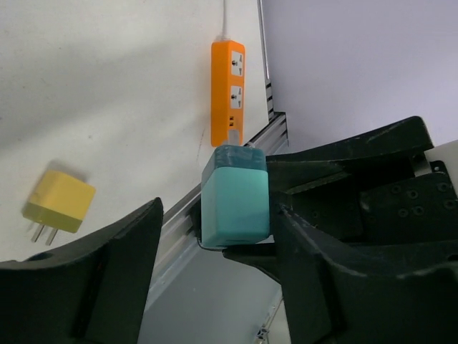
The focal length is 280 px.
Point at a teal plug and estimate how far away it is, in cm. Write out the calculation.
Position in the image: (234, 197)
Edge pixels: (235, 146), (235, 244)
Apparent span = 244 - 146 = 98 px
Physical span ≈ 4.8 cm
Distance from the camera = focal length · physical span / apparent span = 280 · 4.8 / 98 = 13.7 cm
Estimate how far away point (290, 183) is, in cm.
19.2
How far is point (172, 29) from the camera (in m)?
0.348
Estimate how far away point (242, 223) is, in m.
0.130
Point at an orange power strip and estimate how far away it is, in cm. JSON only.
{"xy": [227, 53], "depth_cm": 40.6}
